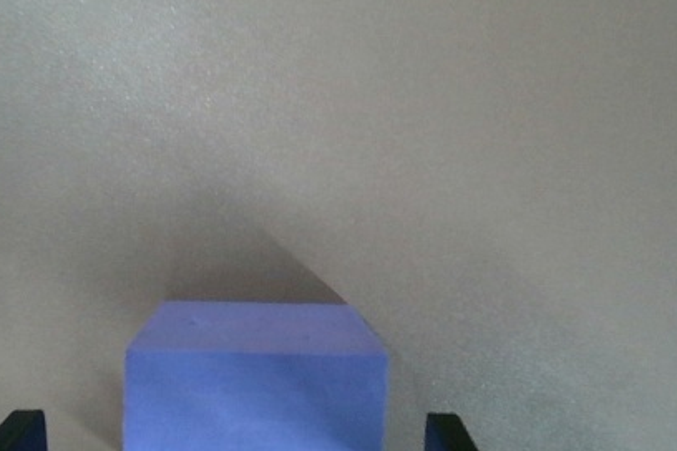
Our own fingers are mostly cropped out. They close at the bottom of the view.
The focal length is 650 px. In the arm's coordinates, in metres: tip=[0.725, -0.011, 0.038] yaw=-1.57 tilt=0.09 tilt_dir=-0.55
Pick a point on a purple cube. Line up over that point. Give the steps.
Purple cube: pixel (251, 450)
Going straight down, the gripper lands at: (235, 448)
Gap right in the image ≈ 0.005 m
Gap up in the image ≈ 0.005 m
Image right, in the arm's axes = (cos(yaw), sin(yaw)) = (cos(-1.57), sin(-1.57)) = (0.001, -1.000)
Image up, in the arm's axes = (-sin(yaw), cos(yaw)) = (1.000, 0.001)
Move = gap right × image right + gap up × image up = 0.005 × (0.001, -1.000) + 0.005 × (1.000, 0.001) = (0.005, -0.005) m
New position = tip + move = (0.725, -0.011) + (0.005, -0.005) = (0.730, -0.016) m
Length of the move = √(0.005² + (-0.005)²) = 0.007 m
Already lined up (within 0.02 m)? 0.007 < 0.02, so yes
